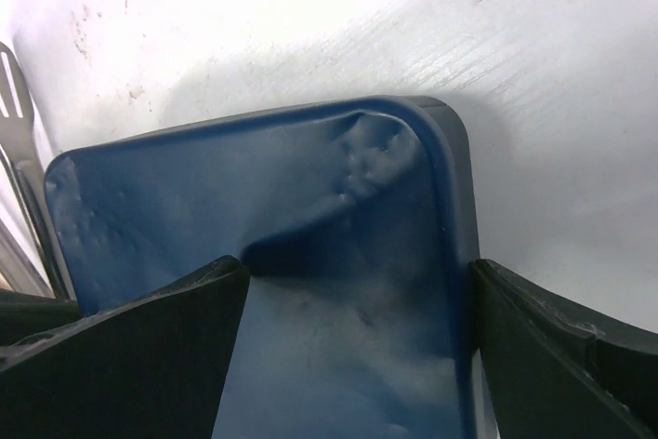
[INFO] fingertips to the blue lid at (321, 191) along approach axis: 0.7 centimetres
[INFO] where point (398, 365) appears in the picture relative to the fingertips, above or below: Below
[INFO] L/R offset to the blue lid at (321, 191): Left: 1.0 centimetres
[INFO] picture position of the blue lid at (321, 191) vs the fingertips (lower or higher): Higher
